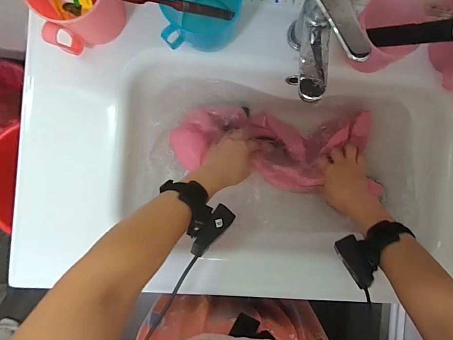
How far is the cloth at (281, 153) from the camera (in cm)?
57.2
